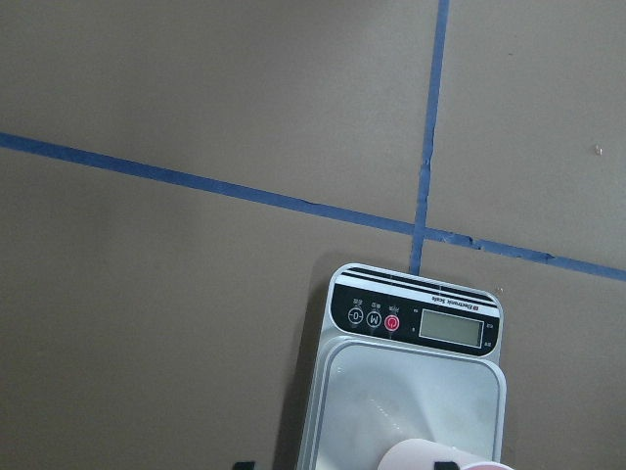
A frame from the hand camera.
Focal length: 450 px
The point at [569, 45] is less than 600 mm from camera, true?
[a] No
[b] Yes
b
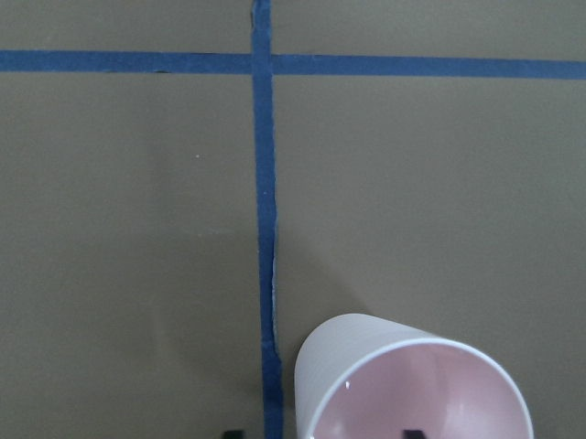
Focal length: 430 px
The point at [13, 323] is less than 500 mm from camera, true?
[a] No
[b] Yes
b
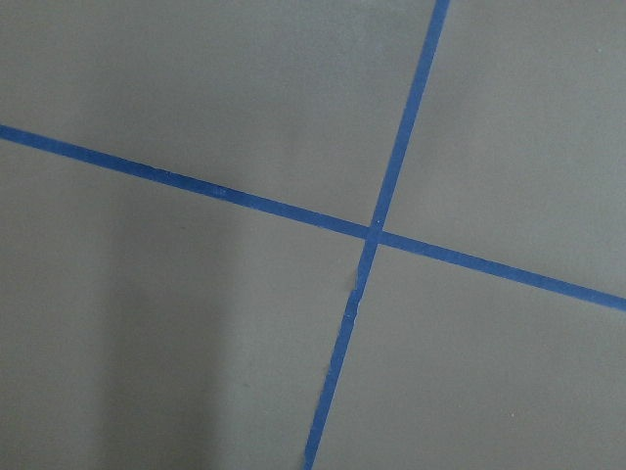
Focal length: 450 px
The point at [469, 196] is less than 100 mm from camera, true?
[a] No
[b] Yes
a
